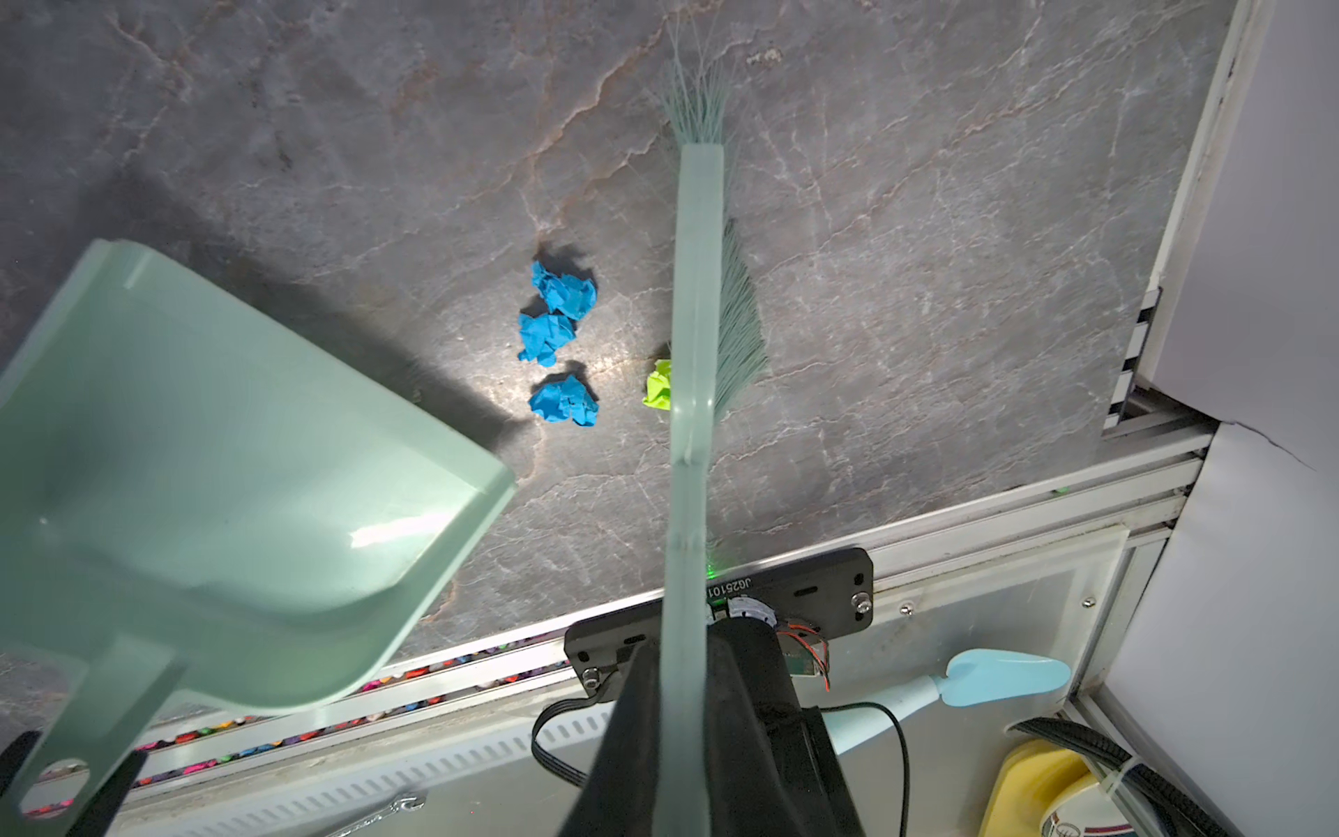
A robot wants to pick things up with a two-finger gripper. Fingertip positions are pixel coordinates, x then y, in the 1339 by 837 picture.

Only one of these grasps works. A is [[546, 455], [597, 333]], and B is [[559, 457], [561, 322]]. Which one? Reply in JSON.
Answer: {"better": "A", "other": "blocked"}

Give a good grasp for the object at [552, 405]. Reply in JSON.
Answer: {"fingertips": [[542, 437], [598, 356]]}

